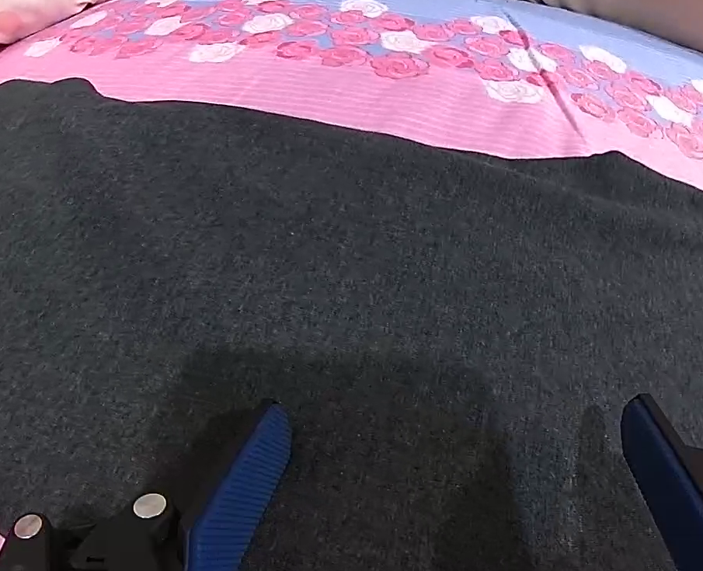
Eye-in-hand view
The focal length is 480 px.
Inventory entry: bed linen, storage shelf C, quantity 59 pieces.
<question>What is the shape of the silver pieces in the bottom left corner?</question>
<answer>The silver pieces are round.</answer>
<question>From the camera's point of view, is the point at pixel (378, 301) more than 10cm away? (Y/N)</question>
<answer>Y</answer>
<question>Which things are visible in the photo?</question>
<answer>Dark grey fabric, a floral sheet and gripper fingers.</answer>
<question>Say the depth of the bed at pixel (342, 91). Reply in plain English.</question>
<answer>I'd say 24.5cm.</answer>
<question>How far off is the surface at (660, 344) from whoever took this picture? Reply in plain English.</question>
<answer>Roughly 13.7cm from the viewpoint.</answer>
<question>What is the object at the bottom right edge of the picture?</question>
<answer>It is a blue and black gripper finger.</answer>
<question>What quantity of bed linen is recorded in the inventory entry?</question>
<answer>59 pieces</answer>
